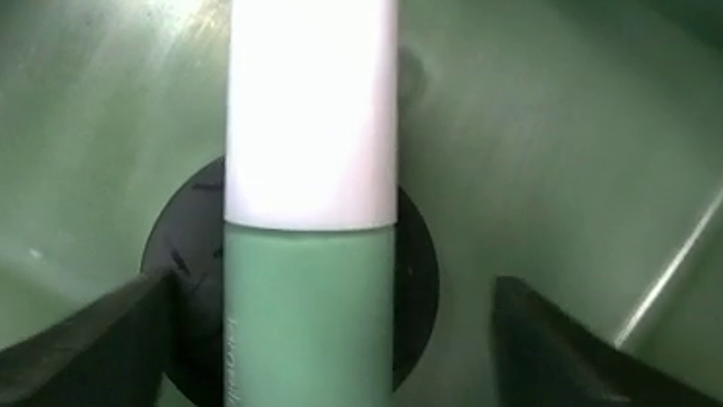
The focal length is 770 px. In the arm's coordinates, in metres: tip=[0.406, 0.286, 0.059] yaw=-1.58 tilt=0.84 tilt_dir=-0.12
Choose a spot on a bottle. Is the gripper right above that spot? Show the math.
Bottle: at (311, 73)
Spot straight below the gripper: (327, 292)
Gap right in the picture: about -0.004 m
Gap up in the picture: about 0.039 m
Picture right, in the arm's axes = (cos(yaw), sin(yaw)) = (cos(-1.58), sin(-1.58)) = (-0.009, -1.000)
Picture up, in the arm's axes = (-sin(yaw), cos(yaw)) = (1.000, -0.009)
Move = gap right * picture right + gap up * picture up = -0.004 * (-0.009, -1.000) + 0.039 * (1.000, -0.009) = (0.039, 0.004) m
New position = tip + move = (0.406, 0.286) + (0.039, 0.004) = (0.445, 0.290) m
Length of the move = sqrt(0.039^2 + 0.004^2) = 0.039 m
Lined up (within 0.02 m)? 0.039 >= 0.02, so no
